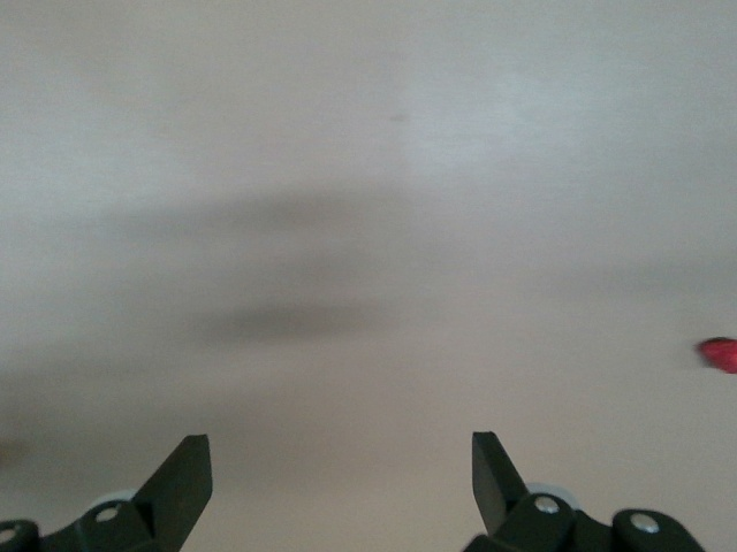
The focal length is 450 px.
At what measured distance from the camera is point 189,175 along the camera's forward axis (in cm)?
38.3

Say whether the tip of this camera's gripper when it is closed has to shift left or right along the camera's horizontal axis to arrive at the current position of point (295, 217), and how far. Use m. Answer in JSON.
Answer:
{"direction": "left", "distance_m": 0.056}

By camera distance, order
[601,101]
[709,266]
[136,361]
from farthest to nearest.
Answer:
[136,361]
[709,266]
[601,101]

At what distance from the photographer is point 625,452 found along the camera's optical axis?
1.427 ft

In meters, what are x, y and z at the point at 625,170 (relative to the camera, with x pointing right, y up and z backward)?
(0.213, 0.090, -0.370)

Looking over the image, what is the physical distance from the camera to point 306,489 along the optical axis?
45.9cm

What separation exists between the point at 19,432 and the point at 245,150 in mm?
378

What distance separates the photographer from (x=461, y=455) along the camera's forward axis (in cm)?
44.3

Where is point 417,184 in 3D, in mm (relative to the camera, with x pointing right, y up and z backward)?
(39, 79, -379)

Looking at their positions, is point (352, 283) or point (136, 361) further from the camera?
point (136, 361)

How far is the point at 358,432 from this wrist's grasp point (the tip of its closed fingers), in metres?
0.29

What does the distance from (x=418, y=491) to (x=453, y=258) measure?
246 mm

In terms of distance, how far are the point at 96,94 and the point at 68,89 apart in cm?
2.3

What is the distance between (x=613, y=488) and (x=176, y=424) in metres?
0.44

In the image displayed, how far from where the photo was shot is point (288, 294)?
16.04 inches

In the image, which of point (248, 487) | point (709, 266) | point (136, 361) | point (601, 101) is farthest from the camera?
point (248, 487)

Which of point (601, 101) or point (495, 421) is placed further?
point (495, 421)

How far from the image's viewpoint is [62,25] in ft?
1.17

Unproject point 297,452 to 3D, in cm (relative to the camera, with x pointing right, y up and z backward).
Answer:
(-7.5, -17.7, -44.9)

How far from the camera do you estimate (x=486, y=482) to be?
0.13 meters

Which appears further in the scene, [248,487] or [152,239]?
[248,487]

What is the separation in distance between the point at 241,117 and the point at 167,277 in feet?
0.52

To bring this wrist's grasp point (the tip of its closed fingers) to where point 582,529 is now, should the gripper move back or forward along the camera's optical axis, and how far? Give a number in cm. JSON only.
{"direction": "back", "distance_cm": 6.3}

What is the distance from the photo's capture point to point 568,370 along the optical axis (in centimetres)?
41.6

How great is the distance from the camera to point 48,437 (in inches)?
17.82

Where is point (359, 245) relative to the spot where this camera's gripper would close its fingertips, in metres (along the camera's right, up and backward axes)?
(0.001, 0.088, -0.230)

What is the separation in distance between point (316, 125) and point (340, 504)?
375 mm
